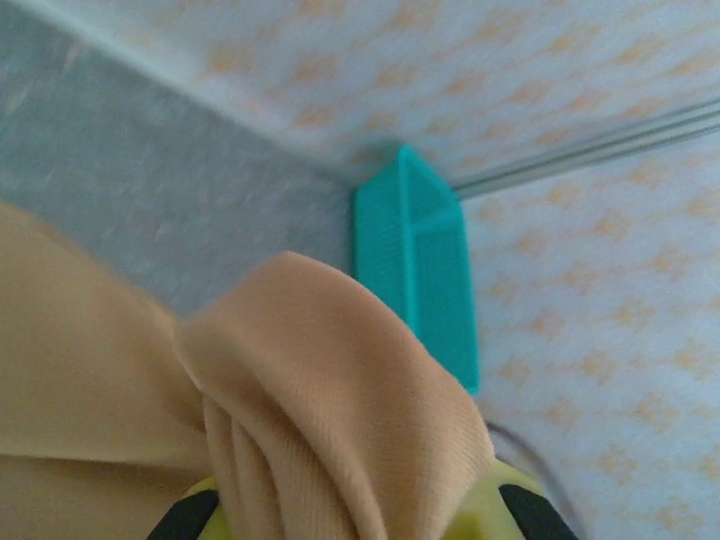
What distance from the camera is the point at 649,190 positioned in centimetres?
67.2

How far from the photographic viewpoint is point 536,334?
0.73 m

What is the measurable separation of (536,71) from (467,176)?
28.3 cm

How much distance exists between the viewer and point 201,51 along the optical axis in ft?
1.47

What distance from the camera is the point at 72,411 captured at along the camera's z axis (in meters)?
0.25

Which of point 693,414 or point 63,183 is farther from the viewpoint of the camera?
point 693,414

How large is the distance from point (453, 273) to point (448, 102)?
318mm

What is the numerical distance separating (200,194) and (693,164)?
27.17 inches

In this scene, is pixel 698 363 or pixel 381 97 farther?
pixel 698 363

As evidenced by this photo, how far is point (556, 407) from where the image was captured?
697 millimetres

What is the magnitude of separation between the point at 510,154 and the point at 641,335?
0.35 meters

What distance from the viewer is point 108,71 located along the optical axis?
1.258ft

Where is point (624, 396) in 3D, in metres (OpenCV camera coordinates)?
(0.401, 0.186, 0.650)

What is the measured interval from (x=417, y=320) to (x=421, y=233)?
168 millimetres

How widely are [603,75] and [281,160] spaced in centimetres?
41.7

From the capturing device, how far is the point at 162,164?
0.41 metres

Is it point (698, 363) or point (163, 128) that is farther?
point (698, 363)

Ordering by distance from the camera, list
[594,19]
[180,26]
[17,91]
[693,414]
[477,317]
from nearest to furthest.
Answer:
[17,91]
[180,26]
[594,19]
[693,414]
[477,317]

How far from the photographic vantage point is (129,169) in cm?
38.3

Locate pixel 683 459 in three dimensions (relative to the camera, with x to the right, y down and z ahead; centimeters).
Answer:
(45.2, 25.9, 60.2)

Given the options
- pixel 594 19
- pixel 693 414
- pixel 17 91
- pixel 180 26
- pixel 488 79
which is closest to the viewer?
pixel 17 91

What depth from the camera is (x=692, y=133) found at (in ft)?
2.11

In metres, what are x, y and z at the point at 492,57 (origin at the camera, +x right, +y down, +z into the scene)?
(0.156, -0.241, 0.498)
